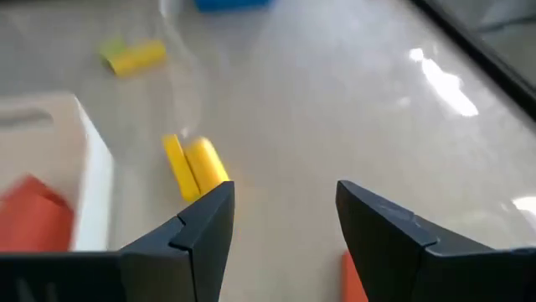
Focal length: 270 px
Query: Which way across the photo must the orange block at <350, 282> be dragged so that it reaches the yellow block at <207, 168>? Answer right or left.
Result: left
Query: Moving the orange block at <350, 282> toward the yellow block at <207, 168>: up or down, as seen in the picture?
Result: up
